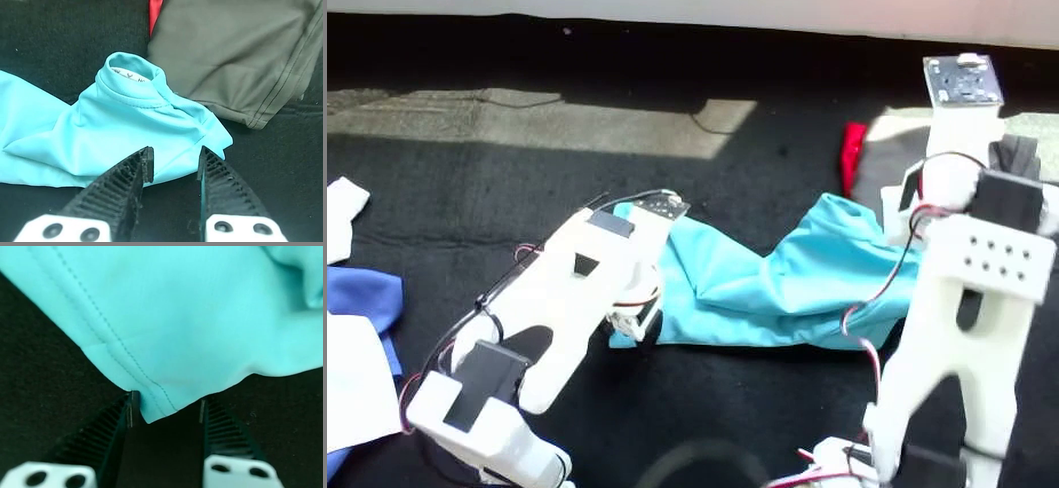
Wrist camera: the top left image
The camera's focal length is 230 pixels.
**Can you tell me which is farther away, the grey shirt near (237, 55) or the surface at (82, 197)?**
The grey shirt near (237, 55).

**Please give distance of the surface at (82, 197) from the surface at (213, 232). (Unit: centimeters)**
5.1 cm.

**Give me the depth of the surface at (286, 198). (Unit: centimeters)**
28.4 cm.

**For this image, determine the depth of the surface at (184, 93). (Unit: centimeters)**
22.9 cm.

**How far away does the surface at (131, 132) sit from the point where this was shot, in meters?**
0.221 m.

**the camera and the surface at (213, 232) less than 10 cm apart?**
Yep.

